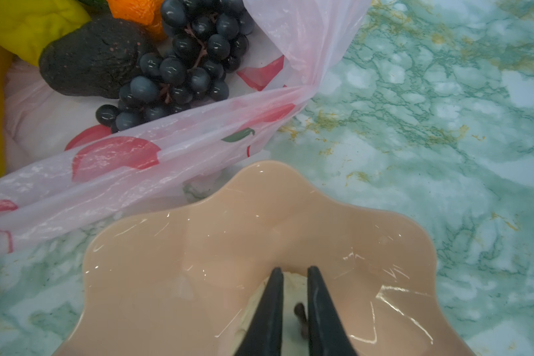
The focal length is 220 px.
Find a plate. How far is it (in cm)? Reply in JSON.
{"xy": [199, 251], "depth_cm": 15.1}
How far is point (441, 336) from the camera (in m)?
0.13
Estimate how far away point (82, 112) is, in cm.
20.5
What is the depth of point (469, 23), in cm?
26.6
